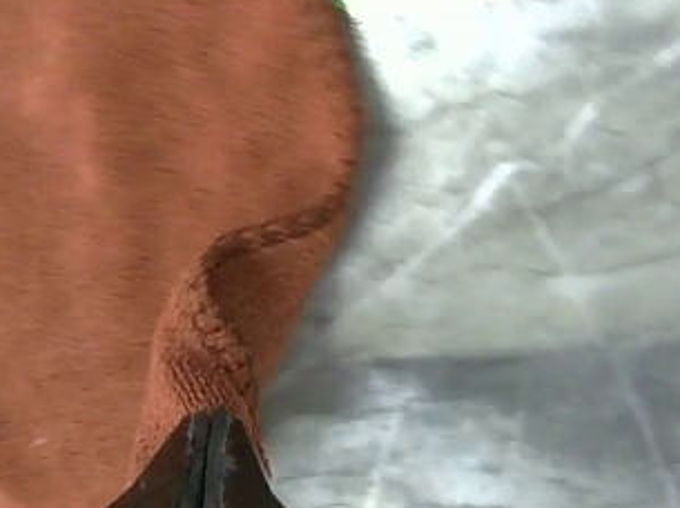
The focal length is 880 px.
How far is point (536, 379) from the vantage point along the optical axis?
0.500ft

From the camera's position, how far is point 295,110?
158 millimetres

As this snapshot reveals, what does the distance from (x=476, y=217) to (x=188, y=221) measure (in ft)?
0.19

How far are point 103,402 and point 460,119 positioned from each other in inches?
4.10

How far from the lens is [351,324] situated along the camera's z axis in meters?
0.17

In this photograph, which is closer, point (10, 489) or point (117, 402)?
point (117, 402)

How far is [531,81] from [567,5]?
0.01 meters

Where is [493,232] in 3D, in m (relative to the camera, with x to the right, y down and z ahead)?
(0.025, -0.003, 0.149)

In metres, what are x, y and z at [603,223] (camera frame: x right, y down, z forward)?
(0.040, -0.004, 0.142)

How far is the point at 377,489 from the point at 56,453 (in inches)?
3.32

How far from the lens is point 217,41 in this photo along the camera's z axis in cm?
16.1

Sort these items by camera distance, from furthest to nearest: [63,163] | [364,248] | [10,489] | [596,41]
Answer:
[10,489] → [63,163] → [364,248] → [596,41]

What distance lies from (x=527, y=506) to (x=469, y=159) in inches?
2.49

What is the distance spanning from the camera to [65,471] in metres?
0.21

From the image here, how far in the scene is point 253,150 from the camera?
163 mm

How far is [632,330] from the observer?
14.4cm

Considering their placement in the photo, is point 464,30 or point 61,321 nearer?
point 464,30

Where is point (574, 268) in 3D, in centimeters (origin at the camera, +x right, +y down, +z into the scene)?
(3.7, 0.3, 14.5)

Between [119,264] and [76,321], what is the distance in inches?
0.81

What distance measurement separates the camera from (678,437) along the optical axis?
14.5 centimetres

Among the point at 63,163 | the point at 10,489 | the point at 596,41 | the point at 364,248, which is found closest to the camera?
the point at 596,41

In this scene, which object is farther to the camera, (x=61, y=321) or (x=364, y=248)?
(x=61, y=321)

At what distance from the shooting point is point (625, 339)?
0.475 ft
